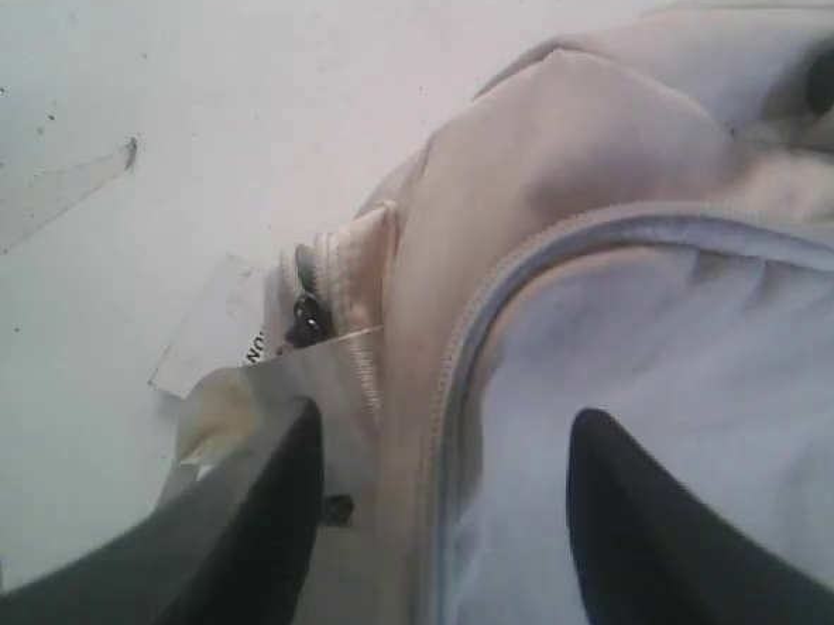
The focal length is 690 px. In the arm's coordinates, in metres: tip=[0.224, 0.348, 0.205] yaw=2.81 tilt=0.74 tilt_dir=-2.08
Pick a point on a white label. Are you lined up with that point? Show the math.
White label: pixel (220, 336)
Going straight down, the gripper lands at: (365, 506)
Gap right in the picture ≈ -0.069 m
Gap up in the picture ≈ 0.071 m
Picture right, in the arm's axes = (cos(yaw), sin(yaw)) = (cos(2.81), sin(2.81)) = (-0.946, 0.326)
Picture up, in the arm's axes = (-sin(yaw), cos(yaw)) = (-0.326, -0.946)
Move = gap right × picture right + gap up × picture up = -0.069 × (-0.946, 0.326) + 0.071 × (-0.326, -0.946) = (0.042, -0.090) m
Goal = tip + move = (0.224, 0.348) + (0.042, -0.090) = (0.266, 0.258) m
Length of the move = √(0.042² + (-0.090)²) = 0.099 m
Lined up (within 0.02 m)? 0.099 ≥ 0.02, so no
